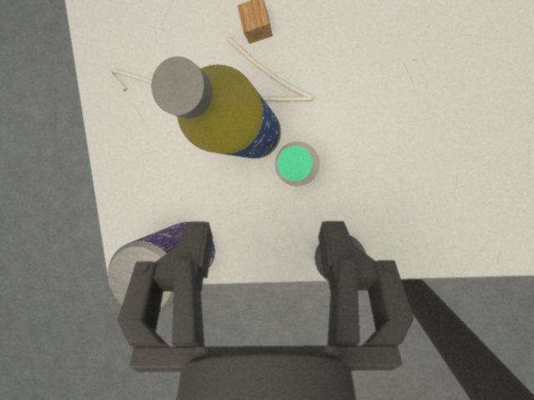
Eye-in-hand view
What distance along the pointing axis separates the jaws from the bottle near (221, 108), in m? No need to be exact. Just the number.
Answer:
0.09
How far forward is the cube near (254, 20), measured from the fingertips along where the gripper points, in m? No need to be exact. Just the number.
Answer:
0.27
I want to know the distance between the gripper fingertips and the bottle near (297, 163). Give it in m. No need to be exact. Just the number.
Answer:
0.13
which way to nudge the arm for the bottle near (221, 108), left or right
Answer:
left
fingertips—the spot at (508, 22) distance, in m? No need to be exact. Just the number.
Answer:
0.35
